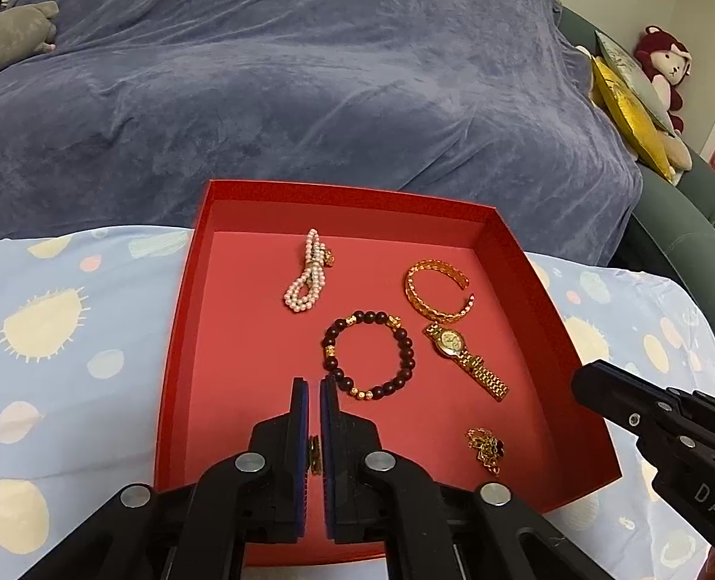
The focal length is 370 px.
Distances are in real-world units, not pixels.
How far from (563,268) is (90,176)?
79.0 centimetres

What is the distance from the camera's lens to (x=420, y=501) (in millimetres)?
65

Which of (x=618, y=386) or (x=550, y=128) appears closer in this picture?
(x=618, y=386)

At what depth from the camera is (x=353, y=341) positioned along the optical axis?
238 millimetres

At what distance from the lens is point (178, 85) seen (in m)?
0.532

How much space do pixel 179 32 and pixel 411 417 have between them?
3.263 ft

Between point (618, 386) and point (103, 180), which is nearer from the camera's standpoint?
point (618, 386)

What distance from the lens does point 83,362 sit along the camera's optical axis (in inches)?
6.86

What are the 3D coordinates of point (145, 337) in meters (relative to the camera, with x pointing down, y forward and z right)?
(0.029, 0.199, -0.130)

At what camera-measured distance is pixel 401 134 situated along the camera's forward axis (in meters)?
0.665

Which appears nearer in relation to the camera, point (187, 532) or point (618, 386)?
point (187, 532)

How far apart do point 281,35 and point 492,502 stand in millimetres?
997

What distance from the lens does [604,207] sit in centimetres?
87.3

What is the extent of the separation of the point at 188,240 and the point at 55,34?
1117 mm

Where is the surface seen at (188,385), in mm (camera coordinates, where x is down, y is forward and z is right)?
(52, 181, -91)

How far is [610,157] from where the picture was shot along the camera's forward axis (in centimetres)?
86.8

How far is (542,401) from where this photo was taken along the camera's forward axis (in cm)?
23.4

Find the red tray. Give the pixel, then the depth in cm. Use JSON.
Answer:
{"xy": [219, 280], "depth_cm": 24.4}
